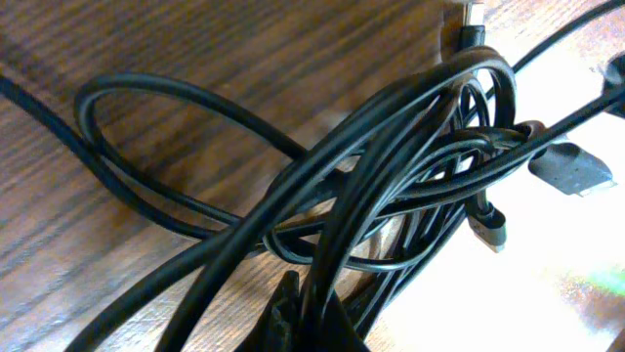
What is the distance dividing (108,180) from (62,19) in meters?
0.038

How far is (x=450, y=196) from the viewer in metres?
0.099

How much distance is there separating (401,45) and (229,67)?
2.38 inches

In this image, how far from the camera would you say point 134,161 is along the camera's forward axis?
84mm

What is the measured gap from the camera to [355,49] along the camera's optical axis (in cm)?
10.3

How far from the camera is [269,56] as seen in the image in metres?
0.092

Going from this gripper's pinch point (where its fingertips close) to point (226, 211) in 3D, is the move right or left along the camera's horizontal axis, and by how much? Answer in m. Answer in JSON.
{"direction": "left", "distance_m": 0.025}

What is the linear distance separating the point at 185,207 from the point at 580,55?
0.190 m

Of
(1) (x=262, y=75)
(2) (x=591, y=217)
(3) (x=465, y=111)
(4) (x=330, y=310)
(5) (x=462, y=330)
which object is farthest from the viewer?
(2) (x=591, y=217)

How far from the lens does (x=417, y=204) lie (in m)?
0.097

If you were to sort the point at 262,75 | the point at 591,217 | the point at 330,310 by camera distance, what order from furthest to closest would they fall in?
the point at 591,217 → the point at 262,75 → the point at 330,310

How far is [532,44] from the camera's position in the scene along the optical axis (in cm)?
13.7

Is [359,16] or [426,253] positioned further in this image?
[426,253]

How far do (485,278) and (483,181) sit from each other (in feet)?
0.282

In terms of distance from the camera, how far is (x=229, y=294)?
103mm

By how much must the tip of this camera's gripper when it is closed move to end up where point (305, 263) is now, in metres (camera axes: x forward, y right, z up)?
(0.006, -0.002, 0.006)

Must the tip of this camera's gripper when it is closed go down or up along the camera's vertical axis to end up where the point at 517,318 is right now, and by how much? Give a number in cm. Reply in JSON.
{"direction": "down", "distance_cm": 4.8}

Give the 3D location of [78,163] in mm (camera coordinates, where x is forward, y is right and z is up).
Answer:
(79, -59, 3)

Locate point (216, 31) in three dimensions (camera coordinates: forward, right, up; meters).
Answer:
(0.085, -0.026, 0.039)

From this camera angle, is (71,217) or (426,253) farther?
(426,253)

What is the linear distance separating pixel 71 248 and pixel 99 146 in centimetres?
2.8

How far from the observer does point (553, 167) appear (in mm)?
107

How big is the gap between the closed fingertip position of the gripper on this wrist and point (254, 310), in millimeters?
26

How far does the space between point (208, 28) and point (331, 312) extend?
0.255ft

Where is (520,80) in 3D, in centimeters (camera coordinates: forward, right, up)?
(13.9, 9.2, 4.2)

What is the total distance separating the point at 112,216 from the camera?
8.5 centimetres

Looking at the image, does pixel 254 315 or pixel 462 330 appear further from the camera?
pixel 462 330
